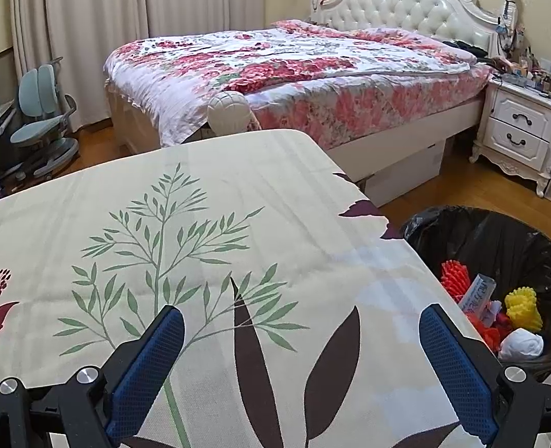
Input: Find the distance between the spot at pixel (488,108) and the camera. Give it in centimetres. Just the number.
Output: 146.1
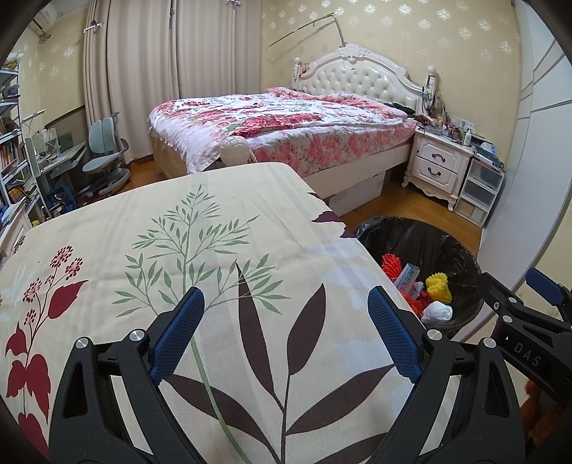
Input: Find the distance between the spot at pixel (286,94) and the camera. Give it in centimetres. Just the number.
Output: 218.0
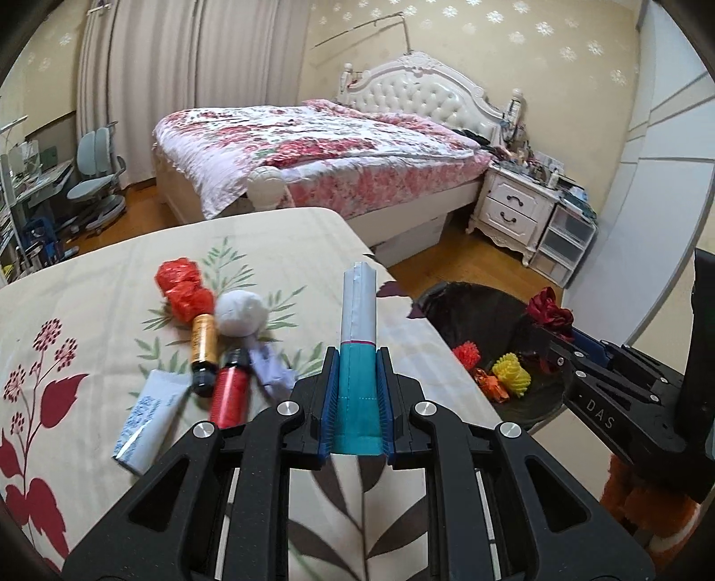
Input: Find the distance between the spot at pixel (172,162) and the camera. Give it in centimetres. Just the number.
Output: 91.0
